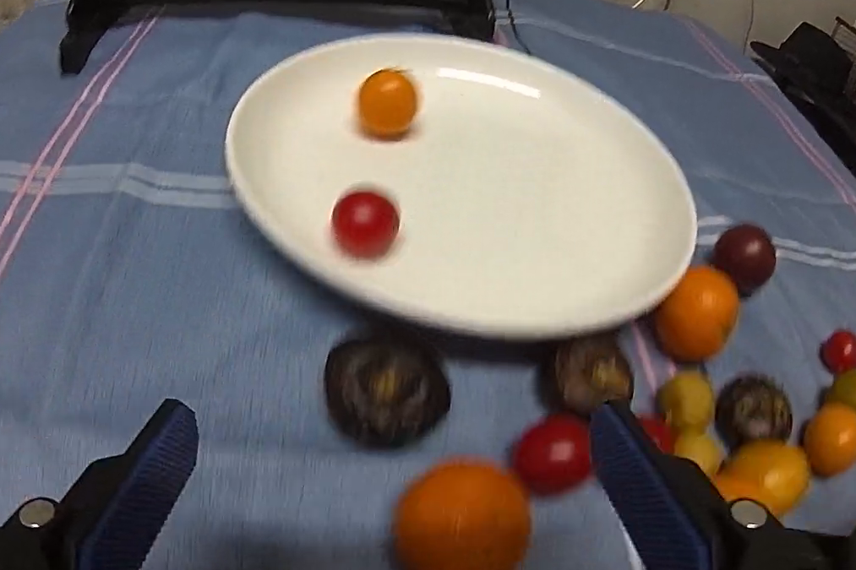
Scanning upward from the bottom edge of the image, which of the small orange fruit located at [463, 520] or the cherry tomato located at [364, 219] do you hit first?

the small orange fruit

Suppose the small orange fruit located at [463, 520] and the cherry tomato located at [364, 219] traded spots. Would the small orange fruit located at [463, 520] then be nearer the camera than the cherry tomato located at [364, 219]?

no

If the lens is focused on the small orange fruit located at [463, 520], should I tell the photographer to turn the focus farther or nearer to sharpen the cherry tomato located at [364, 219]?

farther

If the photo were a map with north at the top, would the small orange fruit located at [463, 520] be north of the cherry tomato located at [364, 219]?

no

